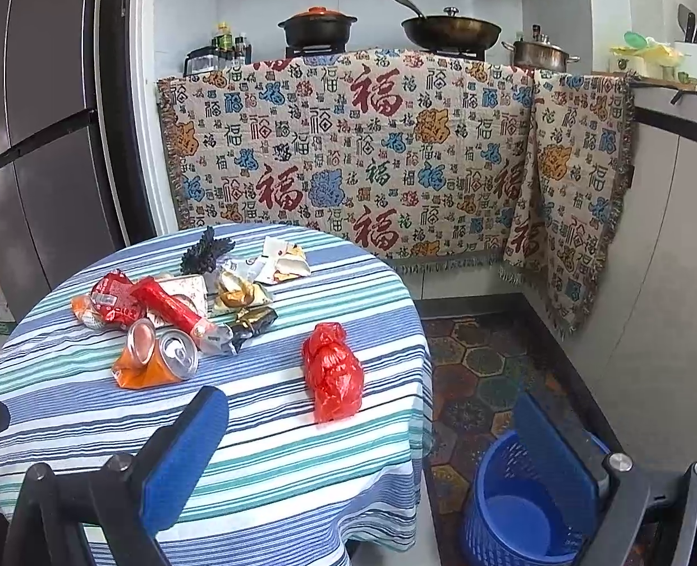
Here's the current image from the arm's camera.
camera range to the surface at column 237, row 23	102 centimeters
depth at the patterned cloth at column 352, row 155	80 centimeters
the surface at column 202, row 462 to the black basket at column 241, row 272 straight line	not visible
